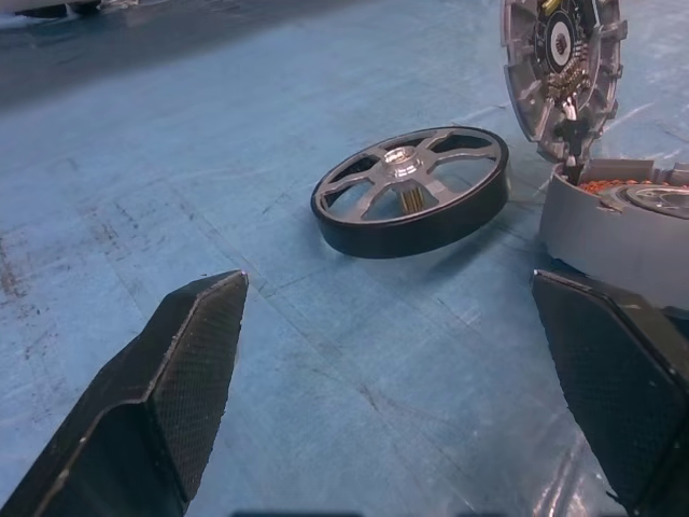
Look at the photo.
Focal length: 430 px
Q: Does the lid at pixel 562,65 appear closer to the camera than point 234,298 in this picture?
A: No
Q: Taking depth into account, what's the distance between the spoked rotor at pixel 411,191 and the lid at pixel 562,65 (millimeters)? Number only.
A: 68
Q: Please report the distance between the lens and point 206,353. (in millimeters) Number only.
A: 79
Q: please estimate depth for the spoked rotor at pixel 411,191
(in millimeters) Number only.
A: 173
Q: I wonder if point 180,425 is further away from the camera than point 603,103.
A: No
